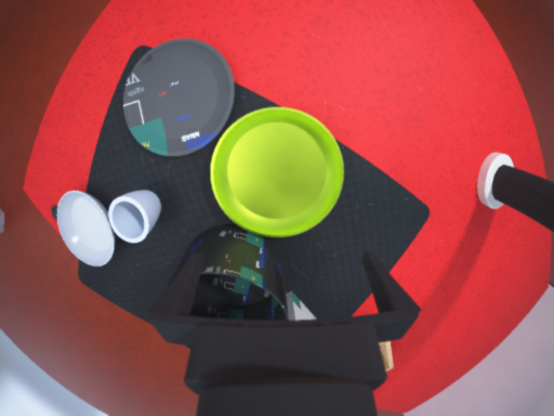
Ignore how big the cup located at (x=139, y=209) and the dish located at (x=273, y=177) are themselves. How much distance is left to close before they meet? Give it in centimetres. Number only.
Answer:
7.3
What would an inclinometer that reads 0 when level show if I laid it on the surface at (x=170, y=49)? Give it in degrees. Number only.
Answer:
26
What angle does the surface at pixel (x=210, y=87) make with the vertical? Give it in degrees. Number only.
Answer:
90
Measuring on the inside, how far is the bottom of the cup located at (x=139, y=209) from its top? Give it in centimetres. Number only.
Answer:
4.7
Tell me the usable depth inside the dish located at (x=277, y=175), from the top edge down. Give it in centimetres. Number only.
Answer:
1.8
